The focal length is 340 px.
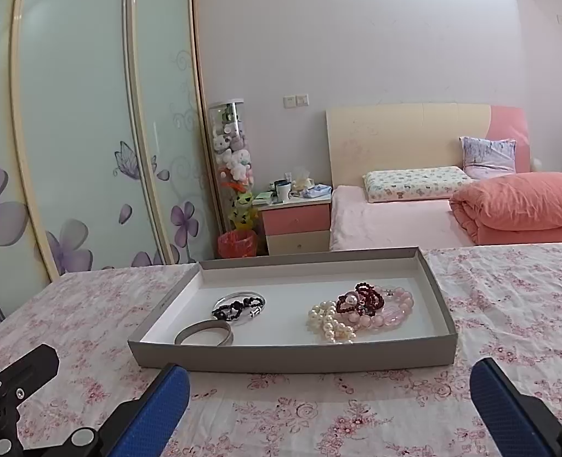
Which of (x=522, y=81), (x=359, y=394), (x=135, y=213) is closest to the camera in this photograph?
(x=359, y=394)

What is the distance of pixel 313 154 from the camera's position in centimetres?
237.3

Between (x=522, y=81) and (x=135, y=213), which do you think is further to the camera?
(x=522, y=81)

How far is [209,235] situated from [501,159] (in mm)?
2115

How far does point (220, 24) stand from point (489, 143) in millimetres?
2110

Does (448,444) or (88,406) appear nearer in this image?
(448,444)

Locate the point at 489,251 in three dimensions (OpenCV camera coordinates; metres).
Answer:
(0.325, 0.030, 0.459)

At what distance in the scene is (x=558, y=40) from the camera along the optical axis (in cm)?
169.0

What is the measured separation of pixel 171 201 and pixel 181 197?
0.121 m

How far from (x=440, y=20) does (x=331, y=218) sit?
5.467ft

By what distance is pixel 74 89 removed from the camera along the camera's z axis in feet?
3.768

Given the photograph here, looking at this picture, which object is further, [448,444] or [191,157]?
[191,157]

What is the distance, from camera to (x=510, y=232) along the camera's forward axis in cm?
106.2

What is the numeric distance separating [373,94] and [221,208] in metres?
1.382

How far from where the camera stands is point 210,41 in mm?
2236

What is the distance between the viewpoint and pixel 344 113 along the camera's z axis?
2196mm

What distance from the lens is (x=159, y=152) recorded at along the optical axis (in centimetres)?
181.7

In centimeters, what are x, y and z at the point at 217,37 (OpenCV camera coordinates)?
(-51.8, -142.9, 222.2)

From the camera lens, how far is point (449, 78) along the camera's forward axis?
202.0 centimetres

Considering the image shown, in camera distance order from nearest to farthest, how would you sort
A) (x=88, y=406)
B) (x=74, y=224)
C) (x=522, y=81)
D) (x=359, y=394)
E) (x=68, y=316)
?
(x=359, y=394) → (x=88, y=406) → (x=68, y=316) → (x=74, y=224) → (x=522, y=81)

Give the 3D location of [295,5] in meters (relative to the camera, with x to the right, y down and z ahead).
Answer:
(0.038, -1.613, 2.063)

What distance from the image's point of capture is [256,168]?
97.20 inches

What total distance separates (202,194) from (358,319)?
2.136 m
